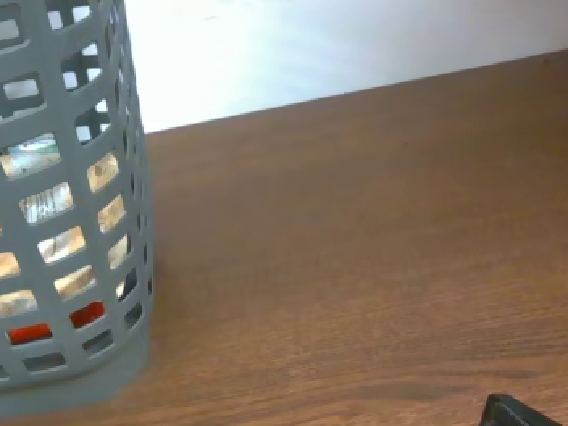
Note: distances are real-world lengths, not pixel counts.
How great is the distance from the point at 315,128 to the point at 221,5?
16.2cm

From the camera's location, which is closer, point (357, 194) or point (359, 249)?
point (359, 249)

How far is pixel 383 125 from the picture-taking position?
0.564m

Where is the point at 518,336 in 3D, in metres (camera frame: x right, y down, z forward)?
(0.132, 0.071, 0.317)

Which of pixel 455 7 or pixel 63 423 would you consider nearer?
pixel 63 423

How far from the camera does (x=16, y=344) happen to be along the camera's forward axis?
250 millimetres

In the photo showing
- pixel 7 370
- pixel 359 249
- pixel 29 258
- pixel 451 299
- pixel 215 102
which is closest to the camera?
pixel 29 258

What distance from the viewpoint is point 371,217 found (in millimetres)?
428

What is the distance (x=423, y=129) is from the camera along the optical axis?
1.787ft

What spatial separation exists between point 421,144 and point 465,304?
218 mm

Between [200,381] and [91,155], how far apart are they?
0.499 feet

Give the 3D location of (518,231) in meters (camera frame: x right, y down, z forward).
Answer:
(0.165, 0.014, 0.399)

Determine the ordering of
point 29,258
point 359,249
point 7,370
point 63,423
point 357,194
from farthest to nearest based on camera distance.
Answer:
point 357,194
point 359,249
point 63,423
point 7,370
point 29,258

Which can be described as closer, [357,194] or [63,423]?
[63,423]

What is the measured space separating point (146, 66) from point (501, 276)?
40.7cm

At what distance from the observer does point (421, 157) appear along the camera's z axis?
501mm

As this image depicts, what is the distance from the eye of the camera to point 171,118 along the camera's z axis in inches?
23.66

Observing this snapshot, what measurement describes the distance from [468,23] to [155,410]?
1.825 ft

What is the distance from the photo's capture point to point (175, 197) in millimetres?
476

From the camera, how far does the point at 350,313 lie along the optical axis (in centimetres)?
34.0

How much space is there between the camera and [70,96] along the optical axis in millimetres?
199

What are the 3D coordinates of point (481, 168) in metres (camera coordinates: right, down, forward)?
(0.166, -0.037, 0.476)

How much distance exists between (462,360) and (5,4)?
0.927ft
